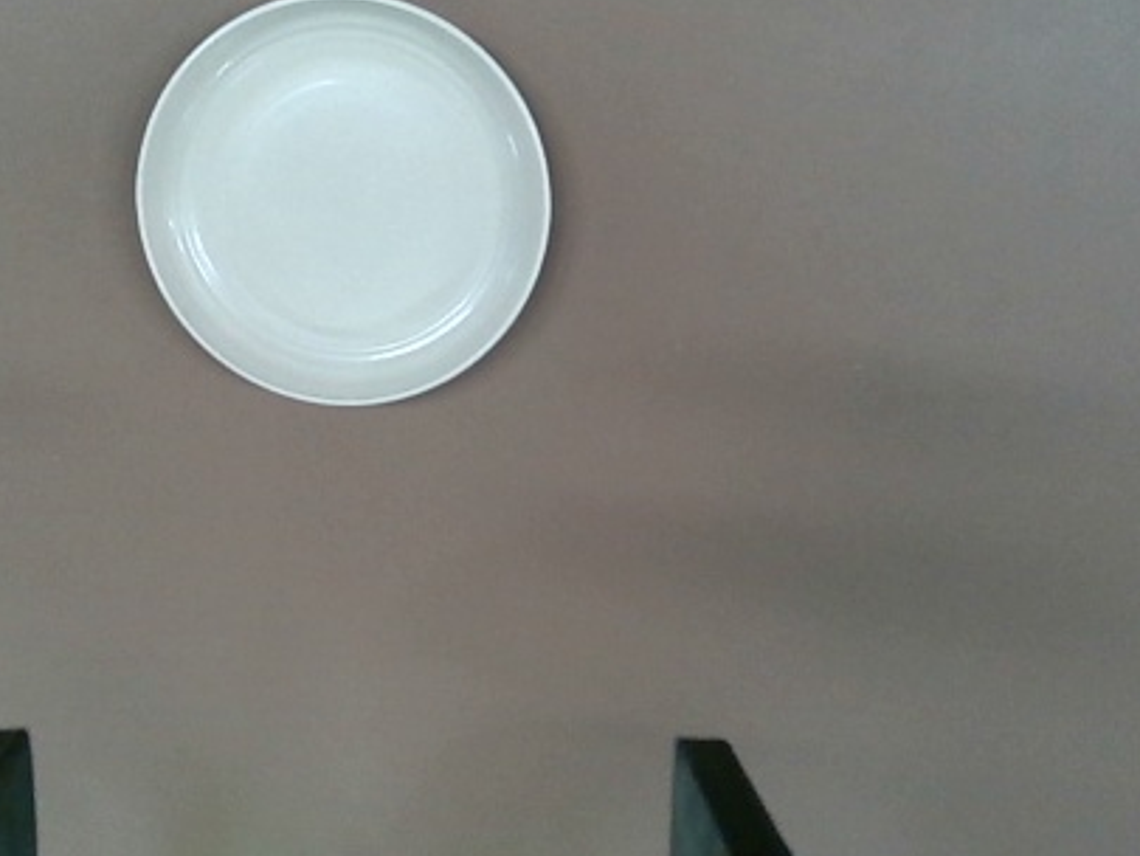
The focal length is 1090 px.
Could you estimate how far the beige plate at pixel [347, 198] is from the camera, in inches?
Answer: Roughly 21.4in from the viewpoint.
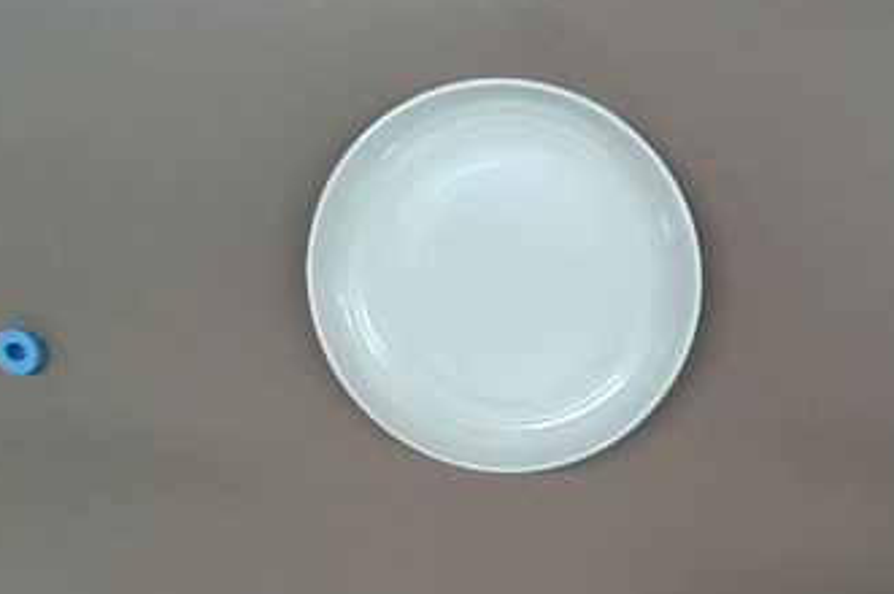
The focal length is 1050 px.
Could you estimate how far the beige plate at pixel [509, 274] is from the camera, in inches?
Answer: Roughly 21.5in from the viewpoint.
